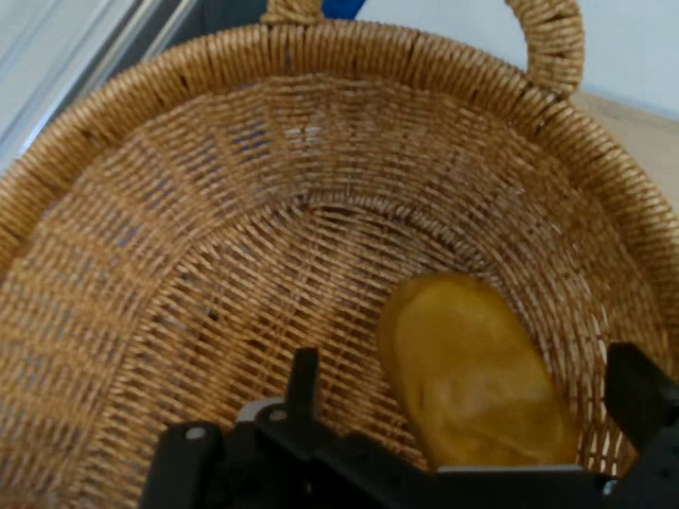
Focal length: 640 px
From the camera, how far is the yellow pepper at x=472, y=371? Use a full sentence.
Answer: The z-distance from the camera to the yellow pepper at x=472, y=371 is 22.1 centimetres.
Estimate the distance between the camera and the spot at pixel x=257, y=282. Use a full sentence.
Answer: The estimated depth of the spot at pixel x=257, y=282 from the camera is 28.8 centimetres.
i need the depth for the spot at pixel x=413, y=259
Use a full sentence.
Answer: The scene depth at the spot at pixel x=413, y=259 is 27.9 centimetres.
What's the camera depth reading for the spot at pixel x=262, y=108? Use a full sentence.
Answer: The spot at pixel x=262, y=108 has a depth from the camera of 26.5 centimetres.
The spot at pixel x=21, y=433 and the spot at pixel x=458, y=333: which is further from the camera? Use a full sentence.
Answer: Between the spot at pixel x=21, y=433 and the spot at pixel x=458, y=333, the one lying at greater depth is the spot at pixel x=21, y=433.
What's the distance from my viewpoint to the spot at pixel x=568, y=335? Use a full sentence.
Answer: The distance between the lens and the spot at pixel x=568, y=335 is 25.1 centimetres.
How far into the scene is the spot at pixel x=363, y=162, counting from the camera? Use a full sentence.
Answer: The distance between the lens and the spot at pixel x=363, y=162 is 28.2 centimetres.
